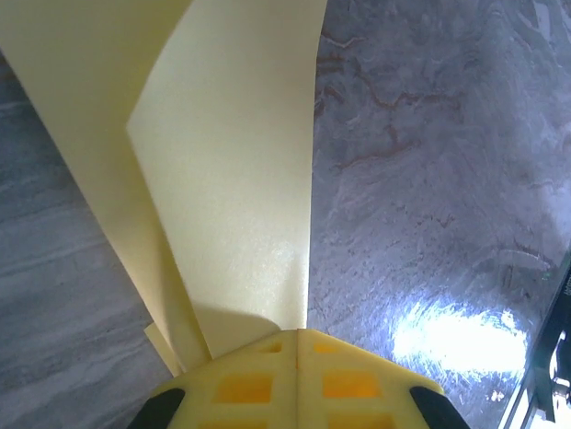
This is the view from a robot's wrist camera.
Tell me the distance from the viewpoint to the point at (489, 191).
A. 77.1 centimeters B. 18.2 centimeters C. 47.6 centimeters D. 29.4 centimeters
B

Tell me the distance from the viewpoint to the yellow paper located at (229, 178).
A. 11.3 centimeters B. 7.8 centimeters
B

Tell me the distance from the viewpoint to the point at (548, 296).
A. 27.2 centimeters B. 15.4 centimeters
A

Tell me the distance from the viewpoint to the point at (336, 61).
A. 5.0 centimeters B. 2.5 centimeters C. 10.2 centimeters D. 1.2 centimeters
C

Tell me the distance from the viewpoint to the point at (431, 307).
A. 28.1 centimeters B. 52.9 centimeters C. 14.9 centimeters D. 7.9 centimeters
C

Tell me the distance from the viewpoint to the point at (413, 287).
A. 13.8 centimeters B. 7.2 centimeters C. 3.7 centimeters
A

